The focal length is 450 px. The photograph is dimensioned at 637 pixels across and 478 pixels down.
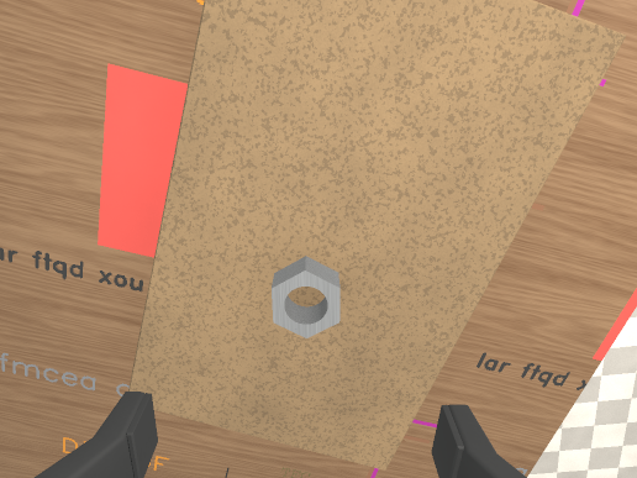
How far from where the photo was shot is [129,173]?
244 mm

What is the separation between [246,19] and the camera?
0.18 metres

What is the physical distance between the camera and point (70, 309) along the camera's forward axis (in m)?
0.28

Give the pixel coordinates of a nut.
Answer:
(305, 315)

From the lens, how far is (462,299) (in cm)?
22.8

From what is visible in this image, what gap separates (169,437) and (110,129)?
218 mm

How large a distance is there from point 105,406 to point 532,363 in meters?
0.29

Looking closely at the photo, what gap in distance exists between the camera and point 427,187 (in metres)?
0.21

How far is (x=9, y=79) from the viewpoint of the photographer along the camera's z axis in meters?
0.23

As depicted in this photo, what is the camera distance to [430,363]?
0.24m

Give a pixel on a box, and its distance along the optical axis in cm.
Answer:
(354, 178), 20.5 cm

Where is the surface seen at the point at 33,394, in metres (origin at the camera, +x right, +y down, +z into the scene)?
(-0.199, 0.109, 0.299)

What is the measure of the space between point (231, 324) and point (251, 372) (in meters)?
0.03

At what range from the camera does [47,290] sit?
270 mm

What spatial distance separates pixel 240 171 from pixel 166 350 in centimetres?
10.9

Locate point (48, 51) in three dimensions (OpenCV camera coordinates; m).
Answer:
(-0.134, -0.093, 0.221)
